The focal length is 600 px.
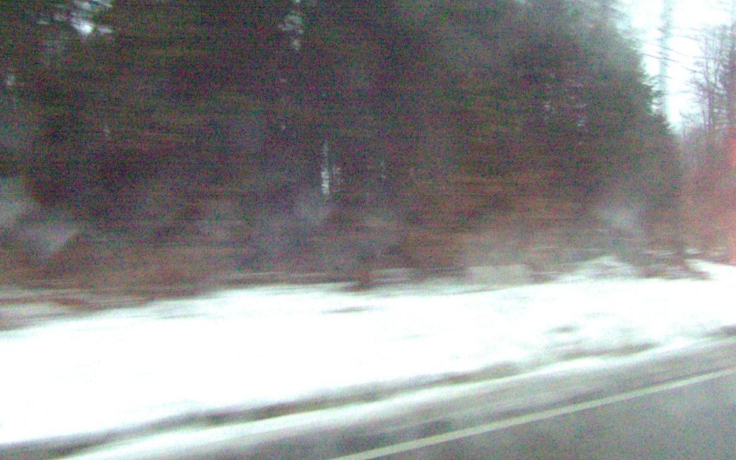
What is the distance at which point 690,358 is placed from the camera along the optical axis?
6.97m

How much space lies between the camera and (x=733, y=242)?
21.7m

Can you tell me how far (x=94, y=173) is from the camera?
21176 mm

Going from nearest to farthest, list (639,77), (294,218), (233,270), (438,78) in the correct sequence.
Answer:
(233,270)
(438,78)
(294,218)
(639,77)

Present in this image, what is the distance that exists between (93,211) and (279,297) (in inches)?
653

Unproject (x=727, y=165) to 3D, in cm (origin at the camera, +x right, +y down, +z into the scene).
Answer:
(1987, -347, 3450)

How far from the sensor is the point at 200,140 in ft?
36.7

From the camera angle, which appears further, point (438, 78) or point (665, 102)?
point (665, 102)

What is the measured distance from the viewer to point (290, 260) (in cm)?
1130

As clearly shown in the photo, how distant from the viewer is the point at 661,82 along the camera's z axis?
20.4 meters

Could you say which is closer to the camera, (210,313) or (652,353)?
(652,353)

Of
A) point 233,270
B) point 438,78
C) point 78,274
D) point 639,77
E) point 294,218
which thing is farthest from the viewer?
point 639,77

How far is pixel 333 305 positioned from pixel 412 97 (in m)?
4.54

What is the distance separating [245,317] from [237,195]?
156 inches

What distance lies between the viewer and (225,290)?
31.5 ft

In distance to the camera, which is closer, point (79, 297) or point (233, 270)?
point (79, 297)

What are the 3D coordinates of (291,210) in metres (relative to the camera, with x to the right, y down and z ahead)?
(-1.94, -0.47, 14.95)

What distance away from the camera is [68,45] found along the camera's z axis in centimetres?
569

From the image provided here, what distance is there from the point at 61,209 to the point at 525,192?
54.7 feet

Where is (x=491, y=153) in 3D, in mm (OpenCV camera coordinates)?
(3397, -2030, 16757)

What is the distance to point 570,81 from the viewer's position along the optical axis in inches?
681

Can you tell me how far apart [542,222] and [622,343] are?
11.3 ft

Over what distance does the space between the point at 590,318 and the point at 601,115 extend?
9.76 metres
